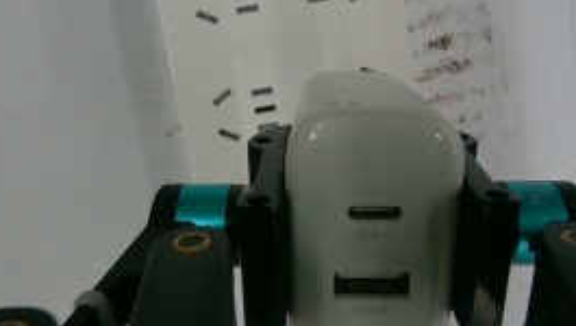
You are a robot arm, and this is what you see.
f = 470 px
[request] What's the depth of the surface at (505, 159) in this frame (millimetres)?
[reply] 205 mm
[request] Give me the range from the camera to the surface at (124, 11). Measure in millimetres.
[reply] 190 mm
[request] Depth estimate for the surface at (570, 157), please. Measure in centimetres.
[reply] 21 cm
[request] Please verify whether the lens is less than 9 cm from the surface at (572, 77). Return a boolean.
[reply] false
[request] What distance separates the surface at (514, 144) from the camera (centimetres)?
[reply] 20 cm
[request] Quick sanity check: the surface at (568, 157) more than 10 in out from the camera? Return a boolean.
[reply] false
